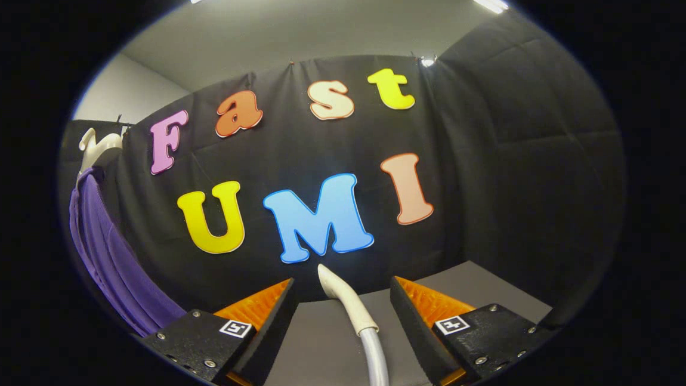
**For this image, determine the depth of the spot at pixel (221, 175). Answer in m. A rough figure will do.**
0.66 meters or so.

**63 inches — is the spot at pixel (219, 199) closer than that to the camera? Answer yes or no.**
yes

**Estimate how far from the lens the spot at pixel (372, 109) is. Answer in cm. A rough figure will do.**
The camera is 74 centimeters from the spot at pixel (372, 109).

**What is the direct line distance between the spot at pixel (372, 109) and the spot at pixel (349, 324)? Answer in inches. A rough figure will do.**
Estimated: 33 inches.

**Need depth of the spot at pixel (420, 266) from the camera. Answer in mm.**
About 706 millimeters from the camera.

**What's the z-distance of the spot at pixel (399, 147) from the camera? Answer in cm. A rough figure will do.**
About 74 centimeters.

